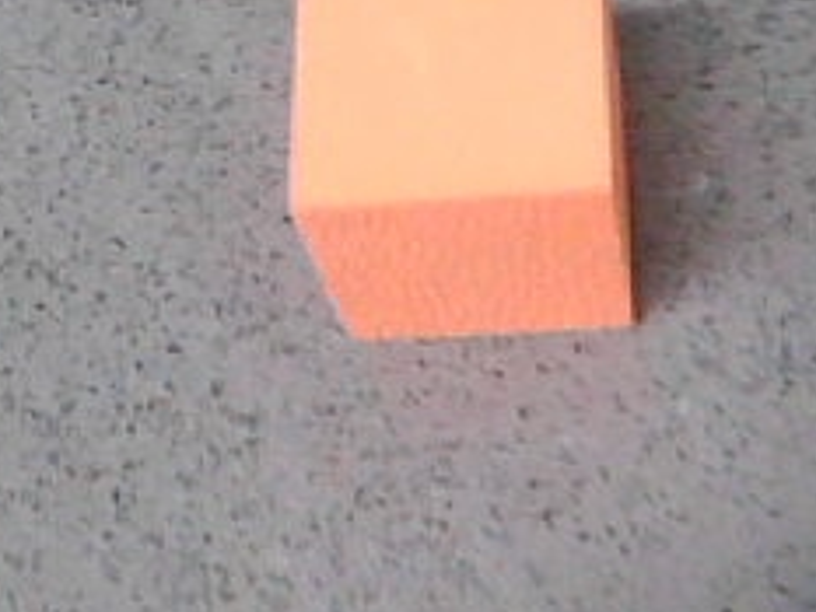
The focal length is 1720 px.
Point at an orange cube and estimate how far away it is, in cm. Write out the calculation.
Position in the image: (457, 120)
Opposite edges: (291, 143), (620, 122)
Size in the image = sqrt((620 - 291)**2 + (143 - 122)**2) = 330 px
True size ~ 6.0 cm
Distance from the camera = focal length * true size / size in the image = 1720 * 6.0 / 330 = 31.3 cm
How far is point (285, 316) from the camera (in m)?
0.37
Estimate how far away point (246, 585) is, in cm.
33.9
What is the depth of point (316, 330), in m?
0.36
